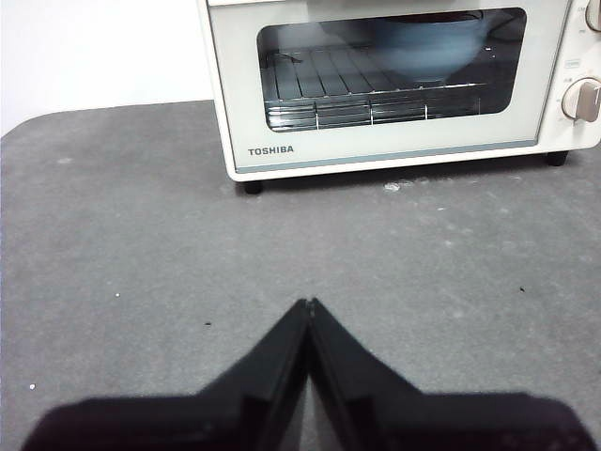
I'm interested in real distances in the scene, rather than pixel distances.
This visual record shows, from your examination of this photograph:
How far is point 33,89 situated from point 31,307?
1.644 ft

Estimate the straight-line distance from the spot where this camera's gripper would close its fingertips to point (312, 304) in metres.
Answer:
0.007

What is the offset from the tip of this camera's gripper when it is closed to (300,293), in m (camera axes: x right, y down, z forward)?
(-0.006, 0.019, 0.184)

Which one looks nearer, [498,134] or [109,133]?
[498,134]

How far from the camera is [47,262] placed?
35.3cm

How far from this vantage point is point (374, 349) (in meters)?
0.262

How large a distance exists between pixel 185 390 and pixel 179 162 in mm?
323

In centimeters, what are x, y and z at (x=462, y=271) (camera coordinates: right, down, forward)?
(11.6, 3.4, 31.9)

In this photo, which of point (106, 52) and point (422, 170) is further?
point (106, 52)

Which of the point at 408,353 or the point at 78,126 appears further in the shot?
the point at 78,126

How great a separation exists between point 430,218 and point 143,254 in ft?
0.821

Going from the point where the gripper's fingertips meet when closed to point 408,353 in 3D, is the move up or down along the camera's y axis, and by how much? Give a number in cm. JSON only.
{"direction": "down", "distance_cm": 4.7}

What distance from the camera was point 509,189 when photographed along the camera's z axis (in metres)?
0.416

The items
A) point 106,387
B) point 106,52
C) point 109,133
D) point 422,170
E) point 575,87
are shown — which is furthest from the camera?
point 106,52

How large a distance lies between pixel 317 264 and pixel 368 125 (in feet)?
0.465

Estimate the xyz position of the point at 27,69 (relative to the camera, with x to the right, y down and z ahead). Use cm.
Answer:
(-42.5, -23.7, 64.8)

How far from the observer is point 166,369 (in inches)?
10.15

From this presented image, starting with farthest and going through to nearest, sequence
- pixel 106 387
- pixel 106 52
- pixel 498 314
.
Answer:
pixel 106 52, pixel 498 314, pixel 106 387

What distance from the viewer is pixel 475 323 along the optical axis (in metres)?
0.276

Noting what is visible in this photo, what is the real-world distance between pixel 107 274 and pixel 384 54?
0.937ft

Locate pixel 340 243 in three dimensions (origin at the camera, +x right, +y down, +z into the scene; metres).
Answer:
(0.027, 0.015, 0.355)

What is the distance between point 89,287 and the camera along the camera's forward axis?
32.5 cm

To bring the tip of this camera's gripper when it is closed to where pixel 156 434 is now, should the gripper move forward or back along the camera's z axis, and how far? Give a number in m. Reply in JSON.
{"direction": "back", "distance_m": 0.071}

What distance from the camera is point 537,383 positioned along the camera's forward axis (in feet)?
0.778

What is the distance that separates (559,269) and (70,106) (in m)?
0.710

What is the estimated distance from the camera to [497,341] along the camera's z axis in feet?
0.862

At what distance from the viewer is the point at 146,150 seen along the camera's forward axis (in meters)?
0.539
